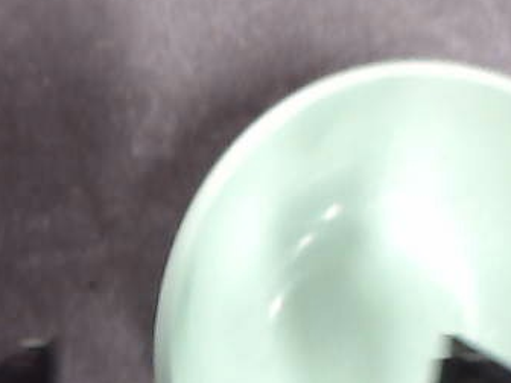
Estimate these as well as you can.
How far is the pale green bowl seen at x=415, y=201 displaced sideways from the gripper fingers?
About 5.1 cm right, I think.
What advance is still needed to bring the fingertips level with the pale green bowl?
It's 8.1 cm.
